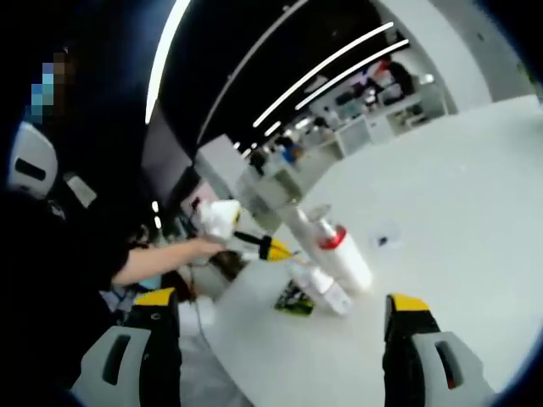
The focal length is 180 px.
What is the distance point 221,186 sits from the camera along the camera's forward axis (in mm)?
4359

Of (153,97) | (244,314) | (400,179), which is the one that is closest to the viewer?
(244,314)

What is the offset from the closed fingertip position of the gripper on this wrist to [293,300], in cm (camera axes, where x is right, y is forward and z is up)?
(1.1, 22.4, -13.2)

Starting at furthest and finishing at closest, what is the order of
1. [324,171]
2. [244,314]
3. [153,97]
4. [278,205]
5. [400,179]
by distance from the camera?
1. [278,205]
2. [324,171]
3. [153,97]
4. [400,179]
5. [244,314]

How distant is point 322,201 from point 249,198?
12.223 feet

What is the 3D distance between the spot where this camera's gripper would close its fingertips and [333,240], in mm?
121

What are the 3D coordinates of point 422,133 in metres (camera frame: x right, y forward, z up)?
(0.652, 0.593, 0.370)

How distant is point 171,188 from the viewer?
2.532ft

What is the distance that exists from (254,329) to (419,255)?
1.211ft

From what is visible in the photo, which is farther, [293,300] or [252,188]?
[252,188]

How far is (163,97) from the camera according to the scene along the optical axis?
6.358 feet

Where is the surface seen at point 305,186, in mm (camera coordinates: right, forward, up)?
(401, 3053, 456)

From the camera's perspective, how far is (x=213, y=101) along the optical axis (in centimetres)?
292.4

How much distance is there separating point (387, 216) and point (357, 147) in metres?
1.565

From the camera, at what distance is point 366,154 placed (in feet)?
2.875

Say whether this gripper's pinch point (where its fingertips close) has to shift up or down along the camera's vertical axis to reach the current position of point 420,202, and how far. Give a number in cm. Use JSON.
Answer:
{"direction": "up", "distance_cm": 8.0}

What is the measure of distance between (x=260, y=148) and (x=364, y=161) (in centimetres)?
460.5

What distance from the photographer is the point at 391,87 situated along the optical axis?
2.578 m

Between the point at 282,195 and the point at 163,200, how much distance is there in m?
3.016

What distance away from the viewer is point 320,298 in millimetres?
246

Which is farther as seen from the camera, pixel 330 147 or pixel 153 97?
pixel 330 147

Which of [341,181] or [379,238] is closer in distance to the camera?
[379,238]

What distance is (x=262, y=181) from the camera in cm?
382.8

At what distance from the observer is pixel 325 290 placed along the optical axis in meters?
0.222

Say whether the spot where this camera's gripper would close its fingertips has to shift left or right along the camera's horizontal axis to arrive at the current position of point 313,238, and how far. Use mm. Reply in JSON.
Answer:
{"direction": "right", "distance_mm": 34}

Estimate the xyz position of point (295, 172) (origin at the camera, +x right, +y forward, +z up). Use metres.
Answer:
(0.222, 2.967, 0.674)

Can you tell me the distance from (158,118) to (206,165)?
402.5 centimetres
